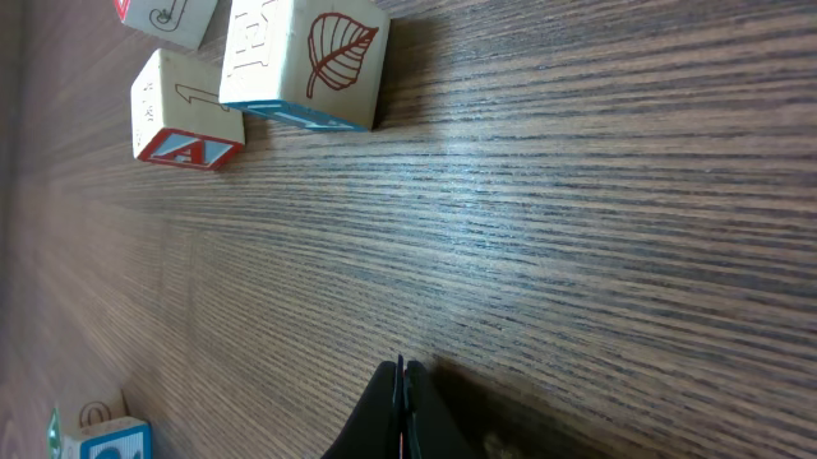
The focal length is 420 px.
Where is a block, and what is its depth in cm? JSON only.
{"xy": [304, 51], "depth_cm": 9.2}
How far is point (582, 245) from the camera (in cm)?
7.5
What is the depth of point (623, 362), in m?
0.07
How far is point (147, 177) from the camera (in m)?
0.22
